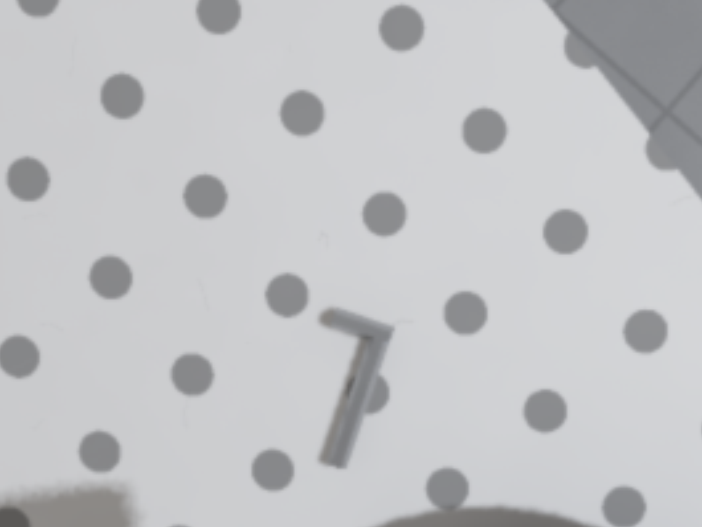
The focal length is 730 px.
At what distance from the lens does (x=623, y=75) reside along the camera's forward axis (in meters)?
0.210

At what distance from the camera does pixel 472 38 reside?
216 millimetres

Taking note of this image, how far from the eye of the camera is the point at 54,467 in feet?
0.759

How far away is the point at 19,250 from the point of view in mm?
234

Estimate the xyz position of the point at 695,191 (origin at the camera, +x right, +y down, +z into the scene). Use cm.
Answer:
(10.0, -2.1, 20.7)

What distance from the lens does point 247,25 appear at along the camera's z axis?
225 mm

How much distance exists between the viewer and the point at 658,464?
0.673ft

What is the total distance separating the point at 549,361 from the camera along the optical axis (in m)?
0.210

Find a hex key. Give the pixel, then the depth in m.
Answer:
[364, 380], 0.213 m

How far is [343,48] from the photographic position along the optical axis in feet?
0.726
